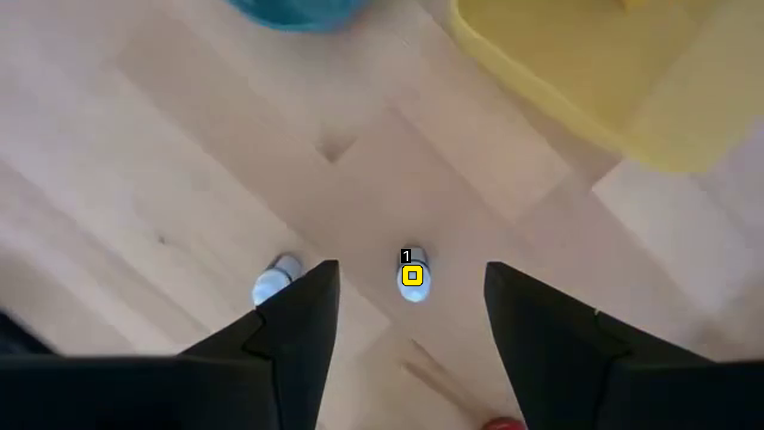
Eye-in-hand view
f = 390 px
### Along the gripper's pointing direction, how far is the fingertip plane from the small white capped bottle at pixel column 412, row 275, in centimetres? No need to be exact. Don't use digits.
Eight centimetres

